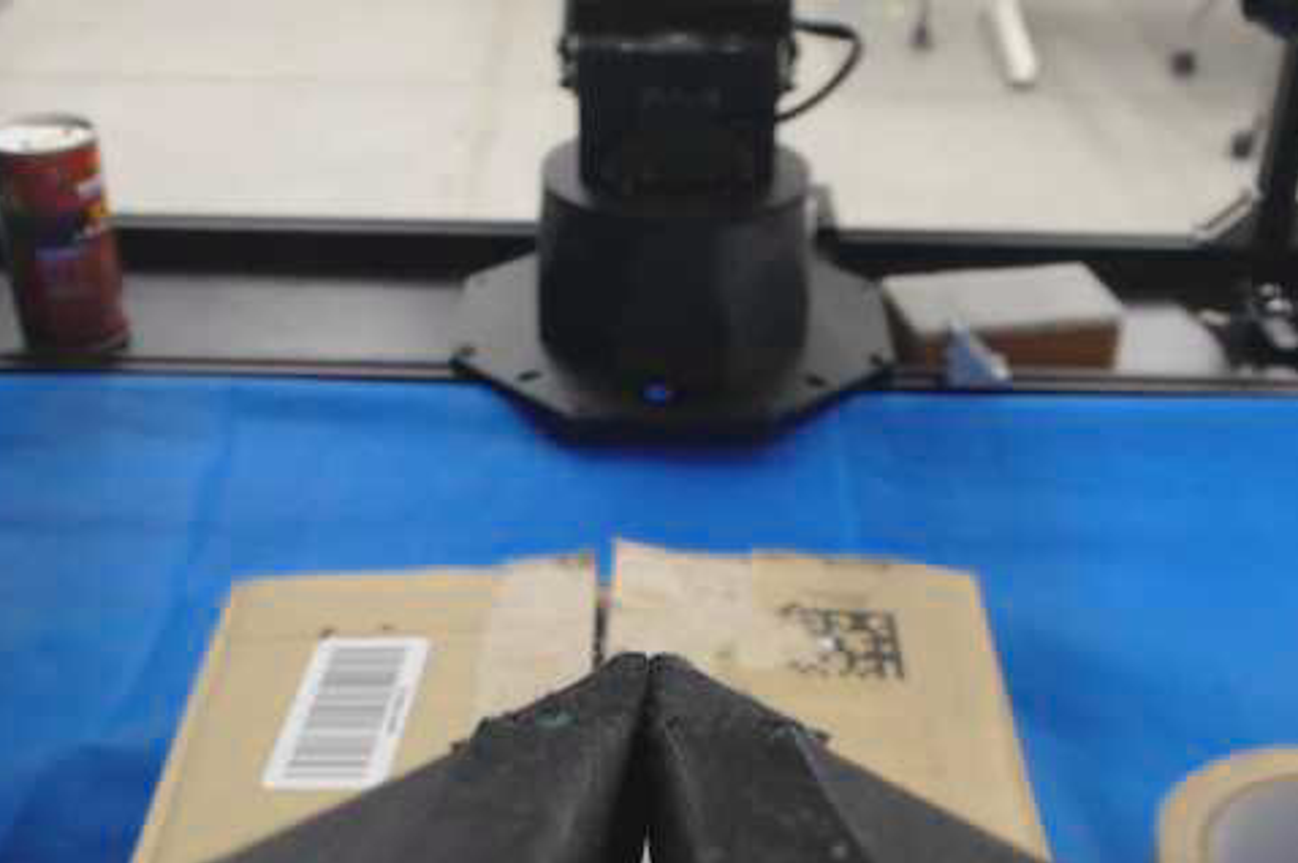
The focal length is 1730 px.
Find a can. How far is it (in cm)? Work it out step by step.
Location: (58, 229)
Edges: (3, 250), (113, 231)
Apparent size = √((113 - 3)² + (250 - 231)²) = 112 px
Actual size ≈ 5.2 cm
Depth = focal length · actual size / apparent size = 1730 · 5.2 / 112 = 80.3 cm
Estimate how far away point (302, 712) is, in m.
0.42
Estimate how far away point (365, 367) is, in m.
0.81
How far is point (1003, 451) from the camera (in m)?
0.77
